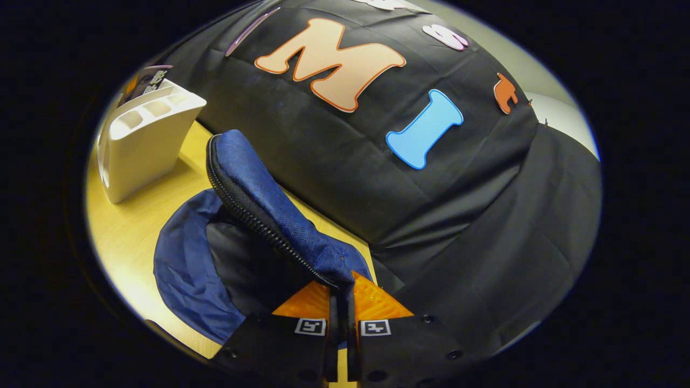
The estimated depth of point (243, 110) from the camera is 0.380 meters.
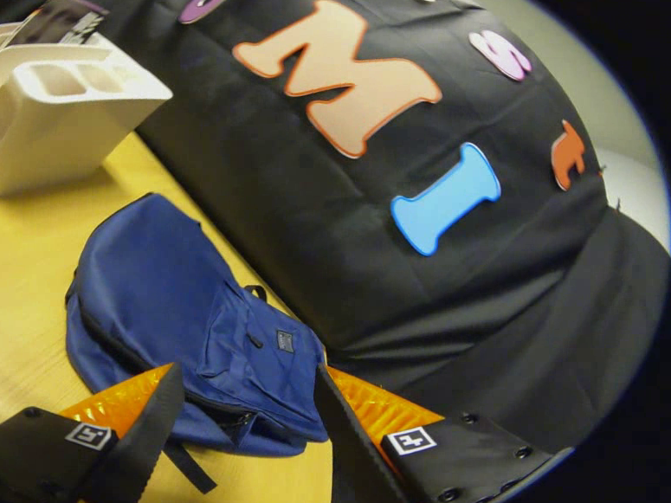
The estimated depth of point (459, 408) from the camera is 0.616 meters.
